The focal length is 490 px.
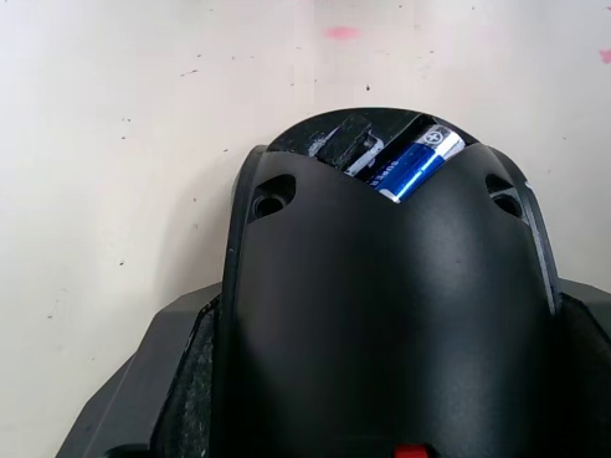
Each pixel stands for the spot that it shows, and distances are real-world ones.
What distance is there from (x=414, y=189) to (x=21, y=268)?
3.36 inches

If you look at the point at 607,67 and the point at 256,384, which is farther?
the point at 607,67

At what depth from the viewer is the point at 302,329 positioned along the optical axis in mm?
76

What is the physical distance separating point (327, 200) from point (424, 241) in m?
0.019

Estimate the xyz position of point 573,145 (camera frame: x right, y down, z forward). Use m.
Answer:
(0.070, -0.022, 0.125)

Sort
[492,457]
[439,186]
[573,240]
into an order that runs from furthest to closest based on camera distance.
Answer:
[573,240], [439,186], [492,457]

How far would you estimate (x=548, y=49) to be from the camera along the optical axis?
0.465 ft

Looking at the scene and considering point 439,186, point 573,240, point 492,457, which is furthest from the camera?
point 573,240

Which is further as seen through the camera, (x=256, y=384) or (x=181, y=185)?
(x=181, y=185)

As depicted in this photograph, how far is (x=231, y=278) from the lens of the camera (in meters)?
0.087

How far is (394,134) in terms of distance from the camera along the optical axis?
9.7 centimetres

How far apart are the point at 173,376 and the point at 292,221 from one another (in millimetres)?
34

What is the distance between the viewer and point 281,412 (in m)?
0.070

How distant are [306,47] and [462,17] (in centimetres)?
4.9

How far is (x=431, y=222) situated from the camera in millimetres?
84

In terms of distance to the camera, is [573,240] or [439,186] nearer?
[439,186]

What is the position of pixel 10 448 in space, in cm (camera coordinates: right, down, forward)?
(-5.4, 4.1, 9.2)

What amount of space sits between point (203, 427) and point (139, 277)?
1.83 inches

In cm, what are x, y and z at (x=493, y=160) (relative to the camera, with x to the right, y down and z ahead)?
(3.9, -1.4, 9.9)

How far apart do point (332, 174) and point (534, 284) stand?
40mm

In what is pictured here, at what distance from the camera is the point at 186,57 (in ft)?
0.458

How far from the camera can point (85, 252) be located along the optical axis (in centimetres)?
11.1

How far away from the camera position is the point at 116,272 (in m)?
0.109
